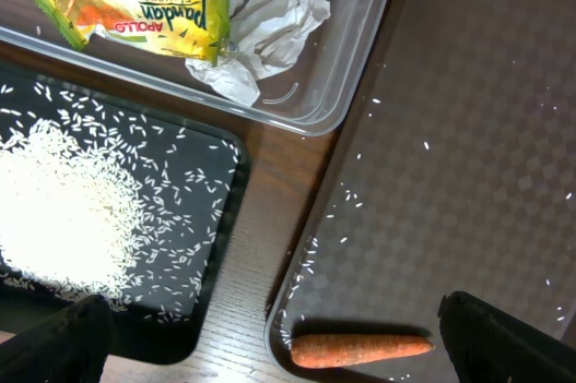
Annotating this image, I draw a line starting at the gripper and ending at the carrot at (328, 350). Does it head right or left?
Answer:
right
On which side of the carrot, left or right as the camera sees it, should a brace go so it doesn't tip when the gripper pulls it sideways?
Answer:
left
